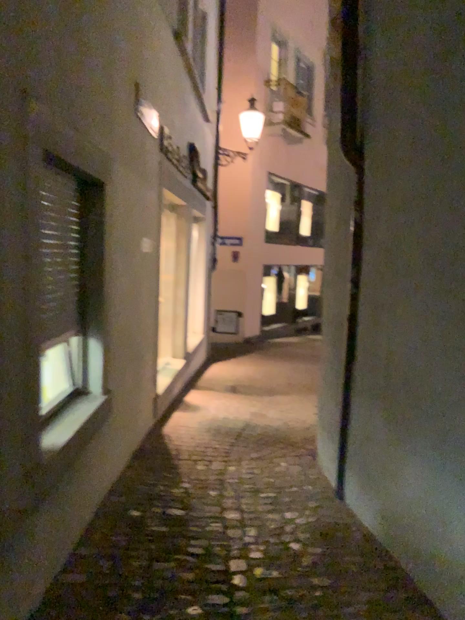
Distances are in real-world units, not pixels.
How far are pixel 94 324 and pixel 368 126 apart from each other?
72.0 inches

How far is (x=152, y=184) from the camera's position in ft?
14.7

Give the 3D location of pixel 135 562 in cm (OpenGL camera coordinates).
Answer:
(-44, -118, -235)

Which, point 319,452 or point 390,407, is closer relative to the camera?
point 390,407

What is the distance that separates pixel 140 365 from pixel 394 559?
2.45m

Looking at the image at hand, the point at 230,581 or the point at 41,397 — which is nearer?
the point at 230,581

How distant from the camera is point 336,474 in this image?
3.15 metres

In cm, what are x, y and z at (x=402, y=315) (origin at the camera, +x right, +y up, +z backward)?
(78, -5, -235)

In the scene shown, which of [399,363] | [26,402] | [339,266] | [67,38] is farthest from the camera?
[339,266]

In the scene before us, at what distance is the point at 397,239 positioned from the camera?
7.82ft

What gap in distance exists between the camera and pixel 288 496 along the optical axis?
3170mm

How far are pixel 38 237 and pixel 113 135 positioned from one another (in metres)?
1.13

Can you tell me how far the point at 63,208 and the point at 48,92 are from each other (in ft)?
1.91

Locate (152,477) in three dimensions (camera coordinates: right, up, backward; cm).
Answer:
(-52, -114, -340)

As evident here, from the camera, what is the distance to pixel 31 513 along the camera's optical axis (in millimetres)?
1899

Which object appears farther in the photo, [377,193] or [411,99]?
[377,193]

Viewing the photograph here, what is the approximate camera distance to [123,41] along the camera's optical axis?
10.7 ft

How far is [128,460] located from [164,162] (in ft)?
9.08

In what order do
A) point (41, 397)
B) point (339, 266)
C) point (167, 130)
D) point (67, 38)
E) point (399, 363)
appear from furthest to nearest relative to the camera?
point (167, 130), point (339, 266), point (41, 397), point (399, 363), point (67, 38)

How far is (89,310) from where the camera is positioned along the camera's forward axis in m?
2.86

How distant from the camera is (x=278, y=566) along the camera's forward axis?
2367mm

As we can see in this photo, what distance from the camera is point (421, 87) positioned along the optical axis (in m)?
2.09

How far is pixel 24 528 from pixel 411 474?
5.15 feet
